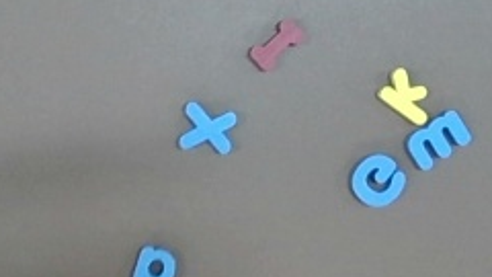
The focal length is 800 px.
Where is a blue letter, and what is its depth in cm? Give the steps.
Position in the image: (378, 179)
Edges: (359, 199), (395, 163)
Apparent size = sqrt((395 - 359)^2 + (199 - 163)^2) = 51 px
True size ≈ 3.2 cm
Depth = focal length * true size / apparent size = 800 * 3.2 / 51 = 50.2 cm
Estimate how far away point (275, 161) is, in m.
0.493
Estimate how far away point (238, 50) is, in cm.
48.2
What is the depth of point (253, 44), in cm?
48.1
